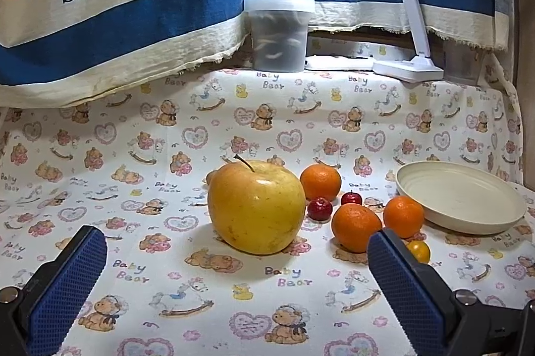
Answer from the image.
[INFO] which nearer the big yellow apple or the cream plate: The big yellow apple.
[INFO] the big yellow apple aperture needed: 3 inches.
